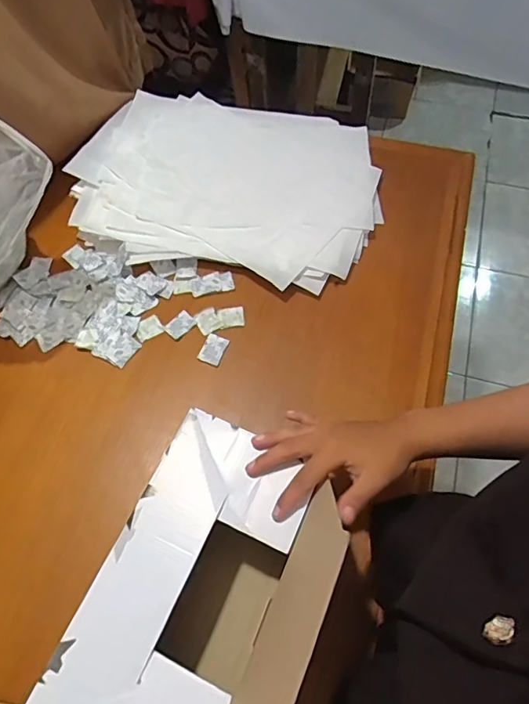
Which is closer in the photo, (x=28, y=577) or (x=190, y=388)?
(x=28, y=577)

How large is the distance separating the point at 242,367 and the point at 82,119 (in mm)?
448

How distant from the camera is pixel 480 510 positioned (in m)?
0.281

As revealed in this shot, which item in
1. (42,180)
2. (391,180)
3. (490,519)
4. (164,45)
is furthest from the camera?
(164,45)

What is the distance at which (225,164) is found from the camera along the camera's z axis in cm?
75.7

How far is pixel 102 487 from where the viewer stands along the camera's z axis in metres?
0.587

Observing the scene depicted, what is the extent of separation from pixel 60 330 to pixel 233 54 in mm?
743

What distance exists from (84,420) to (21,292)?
21.0 cm

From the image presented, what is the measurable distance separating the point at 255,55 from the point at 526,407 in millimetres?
1382

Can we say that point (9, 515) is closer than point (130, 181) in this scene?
Yes

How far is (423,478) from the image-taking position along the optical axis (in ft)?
1.853

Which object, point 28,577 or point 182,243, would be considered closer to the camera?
point 28,577

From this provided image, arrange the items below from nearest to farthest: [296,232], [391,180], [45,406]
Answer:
[45,406], [296,232], [391,180]

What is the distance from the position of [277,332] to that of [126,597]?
35.2cm

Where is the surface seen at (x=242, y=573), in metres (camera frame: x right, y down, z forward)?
(-0.022, 0.225, 0.528)

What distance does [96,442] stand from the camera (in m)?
0.610

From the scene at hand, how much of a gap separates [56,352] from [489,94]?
5.613 ft

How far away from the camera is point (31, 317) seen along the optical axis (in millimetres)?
680

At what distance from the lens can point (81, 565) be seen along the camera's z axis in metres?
0.551

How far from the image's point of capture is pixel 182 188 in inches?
29.44

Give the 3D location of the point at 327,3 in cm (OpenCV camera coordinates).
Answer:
(11.9, -65.4, 92.9)

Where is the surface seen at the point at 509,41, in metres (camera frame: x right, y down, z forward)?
(0.451, -0.574, 0.912)

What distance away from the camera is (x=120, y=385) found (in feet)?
2.109
